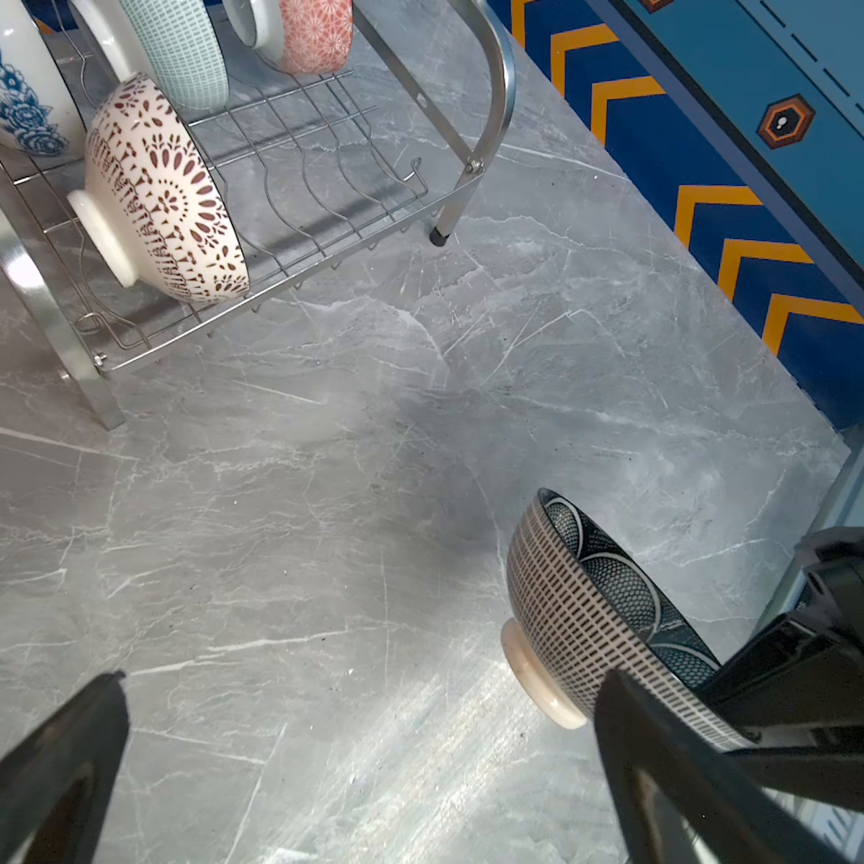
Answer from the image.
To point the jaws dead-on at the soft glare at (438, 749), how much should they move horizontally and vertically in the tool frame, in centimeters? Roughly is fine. Right: 5 centimeters / down: 22 centimeters
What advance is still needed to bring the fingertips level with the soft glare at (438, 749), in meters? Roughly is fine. 0.12 meters
